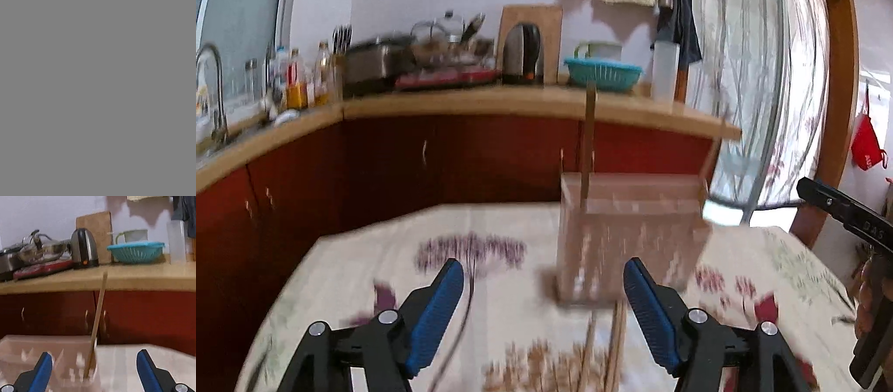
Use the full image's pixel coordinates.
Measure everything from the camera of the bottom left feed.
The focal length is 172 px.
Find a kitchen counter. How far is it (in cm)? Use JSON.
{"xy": [120, 280], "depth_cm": 51.7}
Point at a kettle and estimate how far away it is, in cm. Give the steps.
Location: (84, 252)
Endpoints: (70, 249), (96, 246)
Apparent span = √((96 - 70)² + (249 - 246)²) = 26 px
True span ≈ 14.0 cm
Distance from the camera = focal length · true span / apparent span = 172 · 14.0 / 26 = 92.6 cm
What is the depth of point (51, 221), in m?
1.174
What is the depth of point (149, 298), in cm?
51.1
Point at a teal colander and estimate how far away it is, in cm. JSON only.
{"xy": [135, 251], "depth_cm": 75.0}
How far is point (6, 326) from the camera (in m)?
0.925
